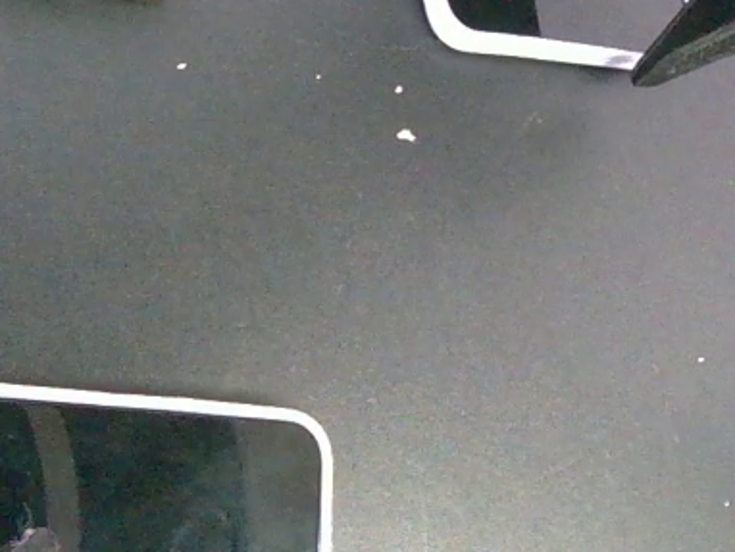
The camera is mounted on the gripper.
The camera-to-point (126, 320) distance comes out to 20.9 cm.
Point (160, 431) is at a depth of 19.4 cm.
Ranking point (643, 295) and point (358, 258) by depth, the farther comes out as point (643, 295).
